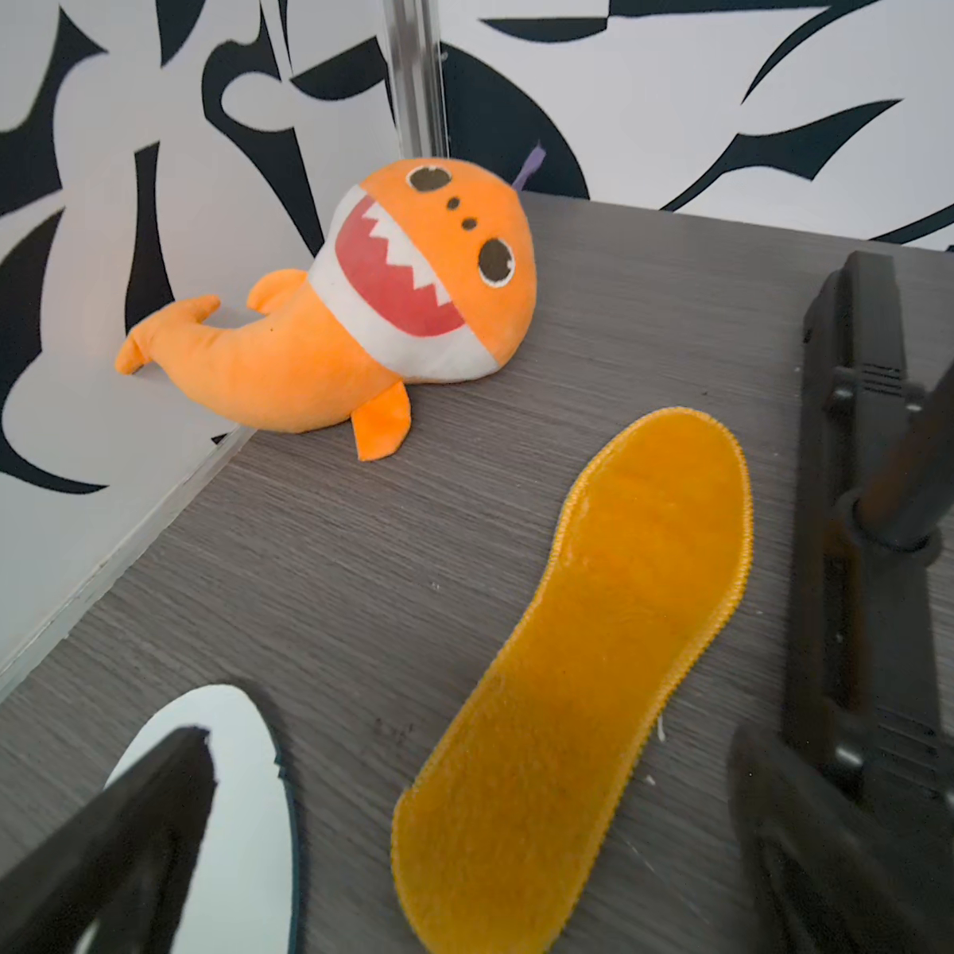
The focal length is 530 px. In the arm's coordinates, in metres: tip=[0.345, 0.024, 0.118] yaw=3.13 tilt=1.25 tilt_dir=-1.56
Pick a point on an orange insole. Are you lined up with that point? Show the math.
Orange insole: at (586, 661)
Spot straight below the gripper: (473, 871)
Offset right in the picture ≈ 0.044 m
Offset up in the picture ≈ 0.059 m
Picture right, in the arm's axes = (cos(yaw), sin(yaw)) = (cos(3.13), sin(3.13)) = (-1.000, 0.012)
Picture up, in the arm's axes = (-sin(yaw), cos(yaw)) = (-0.012, -1.000)
Move = offset right × picture right + offset up × picture up = 0.044 × (-1.000, 0.012) + 0.059 × (-0.012, -1.000) = (-0.045, -0.058) m
New position = tip + move = (0.345, 0.024) + (-0.045, -0.058) = (0.300, -0.034) m
Distance to move = √((-0.045)² + (-0.058)²) = 0.073 m
Lined up (within 0.02 m)? 0.073 ≥ 0.02, so no
